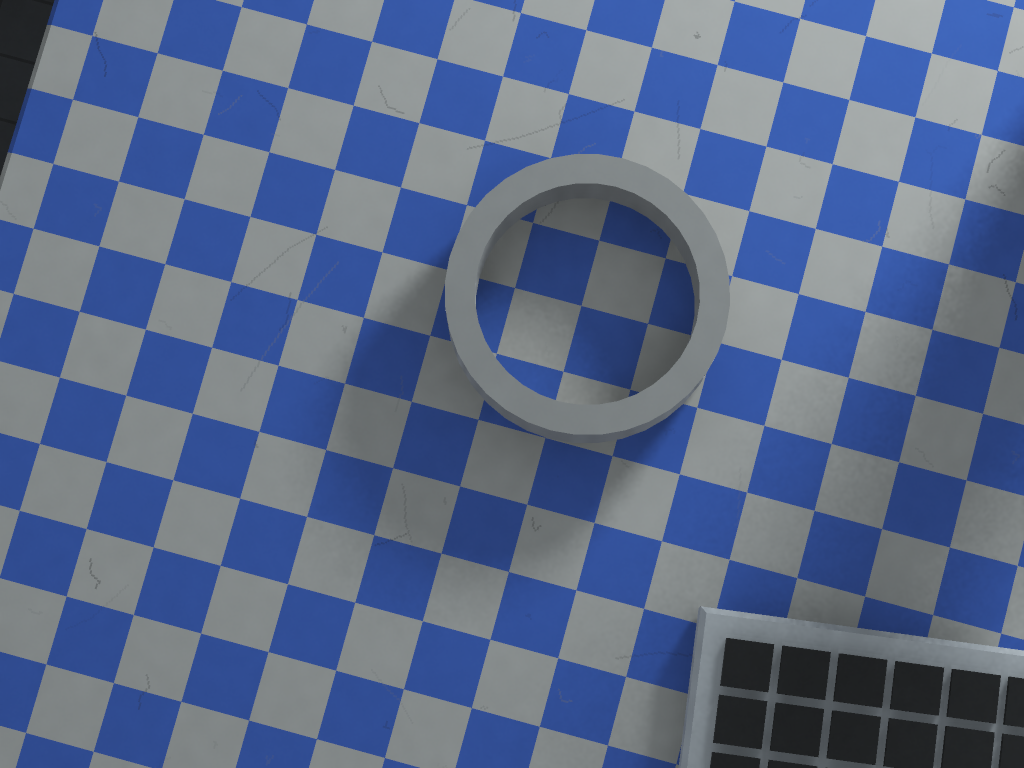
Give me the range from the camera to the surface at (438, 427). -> 33.8 inches.
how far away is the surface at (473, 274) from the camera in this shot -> 33.2 inches.
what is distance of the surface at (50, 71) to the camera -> 34.5 inches.
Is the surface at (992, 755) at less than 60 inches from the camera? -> Yes.
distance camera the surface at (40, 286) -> 34.1 inches.
